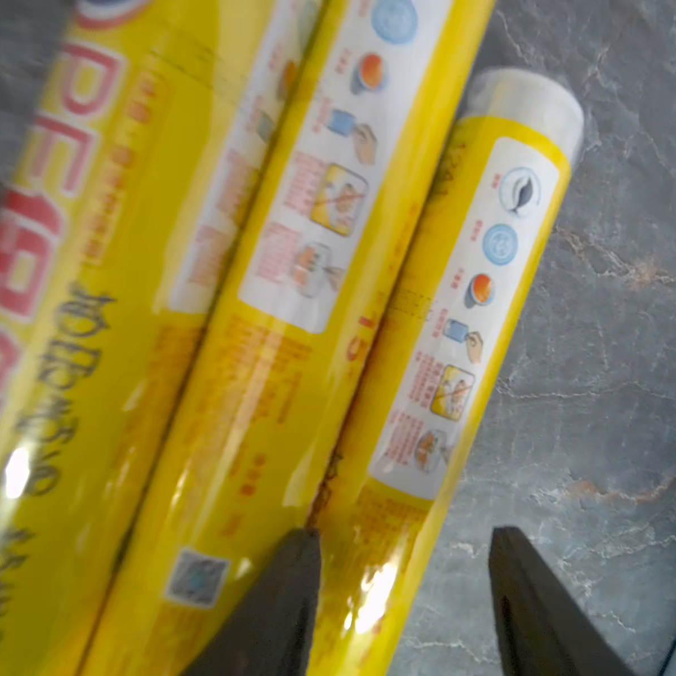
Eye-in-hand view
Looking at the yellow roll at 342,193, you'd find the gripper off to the right in this shot.
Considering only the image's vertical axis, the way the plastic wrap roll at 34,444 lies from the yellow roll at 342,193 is down.
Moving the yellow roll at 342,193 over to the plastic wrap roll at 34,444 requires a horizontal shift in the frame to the left.
